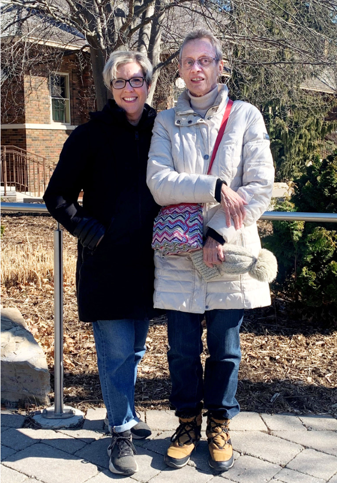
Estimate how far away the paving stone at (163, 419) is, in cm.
313.5
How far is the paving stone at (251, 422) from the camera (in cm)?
309.0
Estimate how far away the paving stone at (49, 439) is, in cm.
292.4
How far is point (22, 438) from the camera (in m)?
2.908
